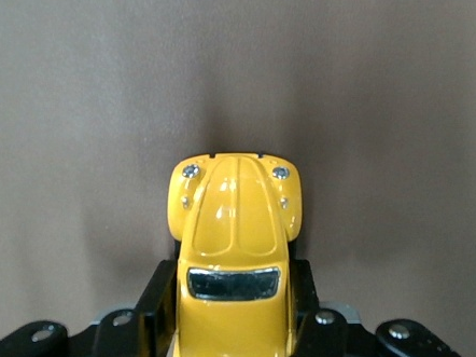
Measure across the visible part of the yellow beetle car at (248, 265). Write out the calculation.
True span ≈ 3.6 cm
Endpoints: (178, 265), (288, 265)
Apparent span = 288 − 178 = 110 px
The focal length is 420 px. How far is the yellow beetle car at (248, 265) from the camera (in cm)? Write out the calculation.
Distance from the camera = focal length × true span ÷ apparent span = 420 × 3.6 ÷ 110 = 13.7 cm
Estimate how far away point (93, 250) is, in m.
0.161
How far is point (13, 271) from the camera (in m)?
0.160
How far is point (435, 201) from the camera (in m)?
0.166
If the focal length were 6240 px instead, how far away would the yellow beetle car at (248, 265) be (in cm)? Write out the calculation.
Distance from the camera = focal length × true span ÷ apparent span = 6240 × 3.6 ÷ 110 = 204.2 cm
